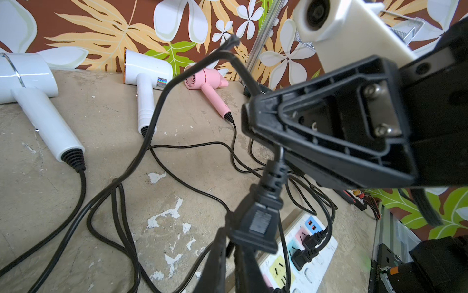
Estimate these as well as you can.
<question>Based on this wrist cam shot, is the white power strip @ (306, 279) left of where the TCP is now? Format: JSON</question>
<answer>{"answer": false}</answer>
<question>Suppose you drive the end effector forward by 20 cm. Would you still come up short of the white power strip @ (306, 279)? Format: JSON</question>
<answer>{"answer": false}</answer>
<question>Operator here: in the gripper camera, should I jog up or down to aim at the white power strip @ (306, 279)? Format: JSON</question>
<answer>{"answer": "down"}</answer>
